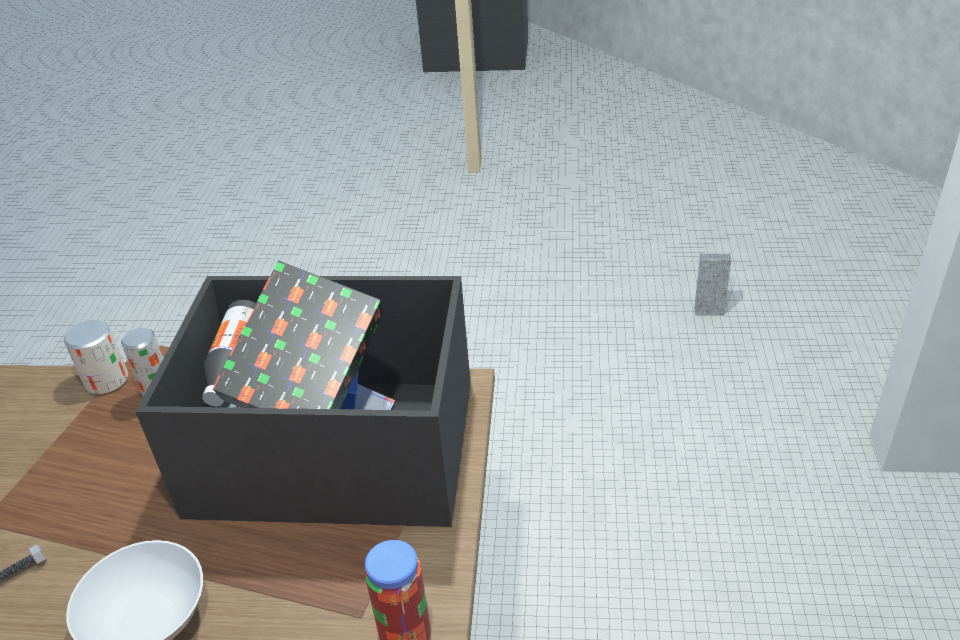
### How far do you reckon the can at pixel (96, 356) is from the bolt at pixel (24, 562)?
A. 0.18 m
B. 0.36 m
B. 0.36 m

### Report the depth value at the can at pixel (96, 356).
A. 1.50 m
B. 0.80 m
A. 1.50 m

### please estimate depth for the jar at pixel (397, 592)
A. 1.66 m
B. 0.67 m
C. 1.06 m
C. 1.06 m

